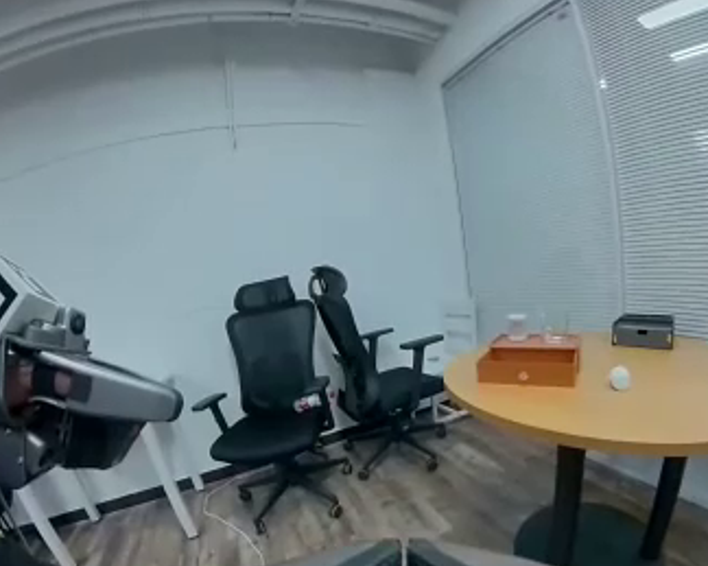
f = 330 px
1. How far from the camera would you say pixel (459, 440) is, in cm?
About 177.2 cm from the camera.
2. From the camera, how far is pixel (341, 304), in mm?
Maybe 1645 mm.
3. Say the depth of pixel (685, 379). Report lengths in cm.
Pixel (685, 379) sits about 51.7 cm away.
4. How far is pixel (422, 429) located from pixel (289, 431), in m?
About 0.888 m, straight-line.
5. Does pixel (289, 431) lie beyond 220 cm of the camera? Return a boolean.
False
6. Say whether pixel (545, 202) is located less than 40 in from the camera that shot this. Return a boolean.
False
